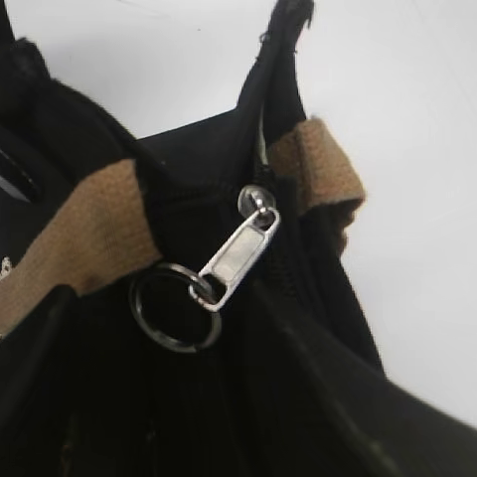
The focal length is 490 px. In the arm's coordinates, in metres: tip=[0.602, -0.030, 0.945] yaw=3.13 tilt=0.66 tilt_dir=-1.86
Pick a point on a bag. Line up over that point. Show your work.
Bag: pixel (103, 358)
Where the gripper would land: (166, 322)
Offset right in the image ≈ -0.015 m
Offset up in the image ≈ -0.008 m
Image right, in the arm's axes = (cos(yaw), sin(yaw)) = (cos(3.13), sin(3.13)) = (-1.000, 0.012)
Image up, in the arm's axes = (-sin(yaw), cos(yaw)) = (-0.012, -1.000)
Move = offset right * image right + offset up * image up = -0.015 * (-1.000, 0.012) + (-0.008) * (-0.012, -1.000) = (0.015, 0.008) m
New position = tip + move = (0.602, -0.030) + (0.015, 0.008) = (0.617, -0.022) m
Distance to move = sqrt(0.015^2 + 0.008^2) = 0.017 m
Lined up before moving (within 0.02 m)? 0.017 < 0.02, so yes
